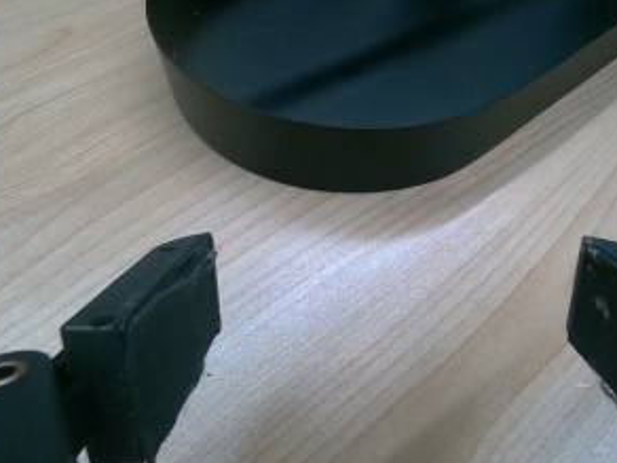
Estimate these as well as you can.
At what distance from the camera does point (117, 189) appear? A rough figure will do. Answer: about 163 millimetres
What's the length of the vector from point (117, 189) to point (94, 254)? A rough figure will do. Answer: about 26 millimetres
Range to point (290, 246)? A rough figure will do. Answer: about 148 millimetres
distance camera point (565, 322)
A rough figure will do. Answer: about 129 millimetres
Which is the more distant of point (237, 381) and point (613, 102)? Answer: point (613, 102)
Estimate depth: point (463, 356). A rough figure will do. Answer: about 125 millimetres
From the camera, how far is point (94, 254)? A rough figure will do. Answer: about 148 millimetres
